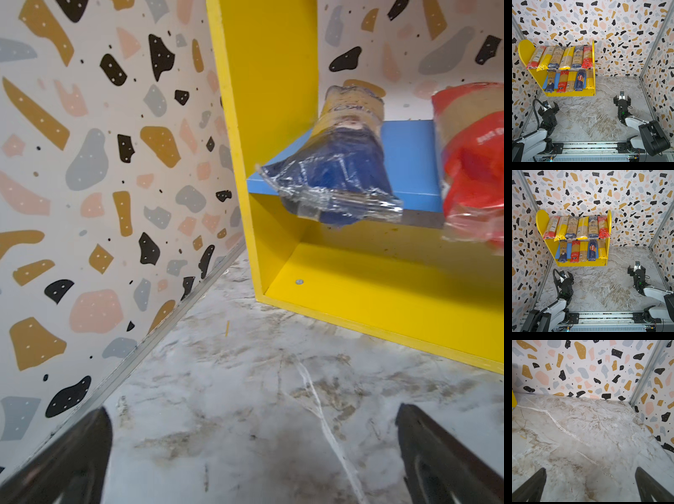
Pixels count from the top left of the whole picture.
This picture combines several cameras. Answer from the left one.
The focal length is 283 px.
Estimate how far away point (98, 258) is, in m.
0.316
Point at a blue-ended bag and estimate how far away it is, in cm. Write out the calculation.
Position in the image: (339, 183)
Endpoints: (259, 173), (383, 150)
Size in pixels = sqrt((383 - 259)^2 + (173 - 150)^2) = 126 px
Real size: about 7.6 cm
Distance = focal length * real size / size in pixels = 283 * 7.6 / 126 = 17.1 cm
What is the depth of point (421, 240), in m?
0.371
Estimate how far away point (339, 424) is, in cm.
22.3
